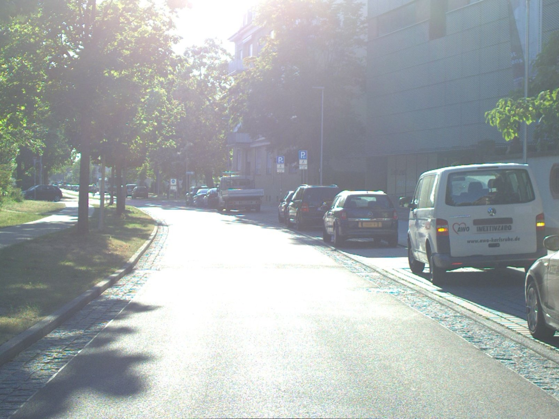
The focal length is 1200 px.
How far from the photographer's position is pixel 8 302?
46.1 feet

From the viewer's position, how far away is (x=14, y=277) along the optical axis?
710 inches

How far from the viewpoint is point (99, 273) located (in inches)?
780

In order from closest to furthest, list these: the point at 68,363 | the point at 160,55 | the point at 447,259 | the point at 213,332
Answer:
the point at 68,363 < the point at 213,332 < the point at 447,259 < the point at 160,55

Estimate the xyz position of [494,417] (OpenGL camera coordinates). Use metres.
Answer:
(1.44, -1.38, -8.05)

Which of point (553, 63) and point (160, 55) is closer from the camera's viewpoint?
point (160, 55)

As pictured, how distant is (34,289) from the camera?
16.0 meters

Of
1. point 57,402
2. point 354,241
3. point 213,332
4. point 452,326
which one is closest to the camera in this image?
point 57,402

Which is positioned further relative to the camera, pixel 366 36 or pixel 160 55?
pixel 366 36

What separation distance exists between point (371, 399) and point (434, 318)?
5.87 metres

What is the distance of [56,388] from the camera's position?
29.2 ft

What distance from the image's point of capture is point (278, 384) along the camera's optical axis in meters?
8.86

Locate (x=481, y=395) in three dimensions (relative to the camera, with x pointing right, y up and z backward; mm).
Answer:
(1498, -1370, -8881)

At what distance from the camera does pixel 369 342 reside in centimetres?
1172

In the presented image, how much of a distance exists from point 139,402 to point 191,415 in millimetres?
598

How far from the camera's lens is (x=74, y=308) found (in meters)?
14.1

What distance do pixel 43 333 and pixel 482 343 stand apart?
4.33 m

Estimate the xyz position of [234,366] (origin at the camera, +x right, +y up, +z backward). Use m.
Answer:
(-0.37, -1.29, -9.90)

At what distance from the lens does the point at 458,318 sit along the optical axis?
571 inches

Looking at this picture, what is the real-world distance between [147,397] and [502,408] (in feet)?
8.20

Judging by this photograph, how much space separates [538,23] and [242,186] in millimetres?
36289

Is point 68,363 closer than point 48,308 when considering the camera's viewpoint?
Yes

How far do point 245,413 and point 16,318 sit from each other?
5.29 m
